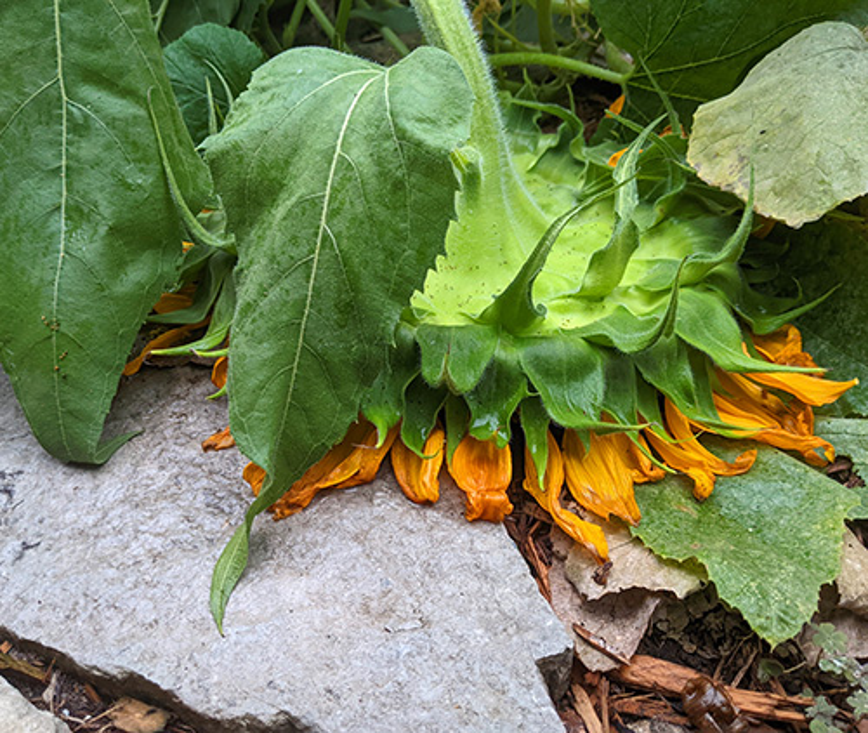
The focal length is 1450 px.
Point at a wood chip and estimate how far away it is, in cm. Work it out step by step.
Pixel: (683, 674)
Edge pixels: (617, 669), (802, 713)
Size in pixels = √((802 − 617)² + (713 − 669)²) = 190 px
True size ≈ 7.7 cm
Distance from the camera = focal length × true size ÷ size in pixels = 1450 × 7.7 ÷ 190 = 58.8 cm
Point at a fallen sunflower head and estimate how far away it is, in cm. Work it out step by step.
Pixel: (580, 348)
Edge pixels: (247, 468), (809, 306)
Size in pixels = √((809 − 247)² + (468 − 306)²) = 585 px
True size ≈ 24.9 cm
Distance from the camera = focal length × true size ÷ size in pixels = 1450 × 24.9 ÷ 585 = 61.7 cm
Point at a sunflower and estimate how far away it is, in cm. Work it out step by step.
Pixel: (584, 455)
Edge pixels: (256, 492), (854, 383)
Size in pixels = √((854 − 256)² + (492 − 383)²) = 608 px
True size ≈ 26.0 cm
Distance from the camera = focal length × true size ÷ size in pixels = 1450 × 26.0 ÷ 608 = 62.0 cm
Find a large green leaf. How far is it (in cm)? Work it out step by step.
Pixel: (327, 242)
Edge pixels: (217, 617), (374, 65)
Size in pixels = √((374 − 217)² + (617 − 65)²) = 574 px
True size ≈ 21.1 cm
Distance from the camera = focal length × true size ÷ size in pixels = 1450 × 21.1 ÷ 574 = 53.3 cm
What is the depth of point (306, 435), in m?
0.552
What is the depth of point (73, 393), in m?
0.627
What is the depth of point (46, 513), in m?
0.616
